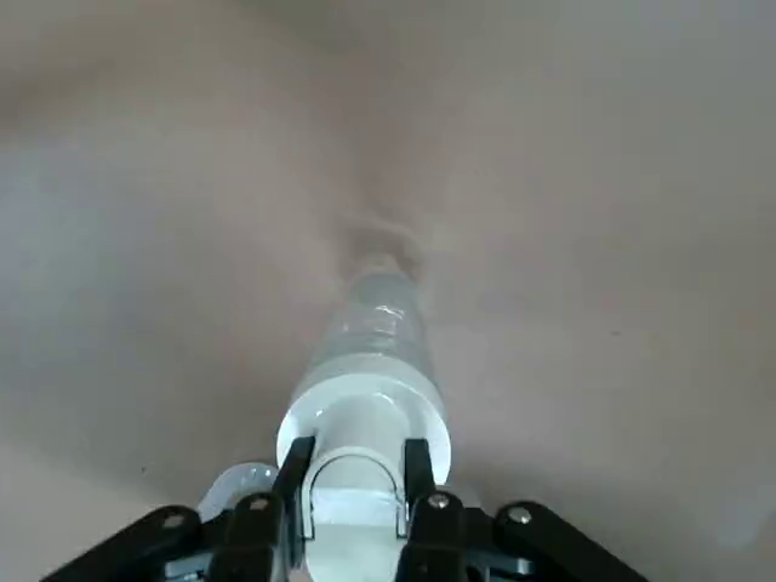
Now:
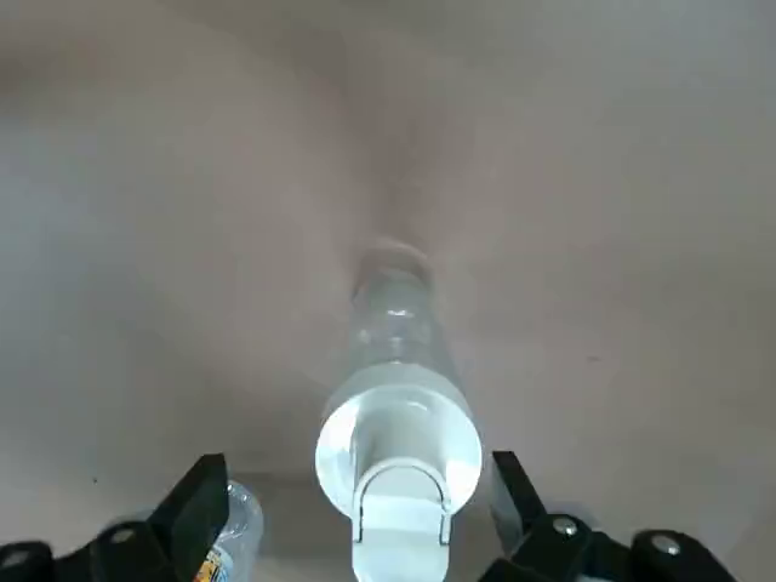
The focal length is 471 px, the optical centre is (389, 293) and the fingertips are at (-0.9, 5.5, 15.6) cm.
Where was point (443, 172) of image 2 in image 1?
[434, 156]
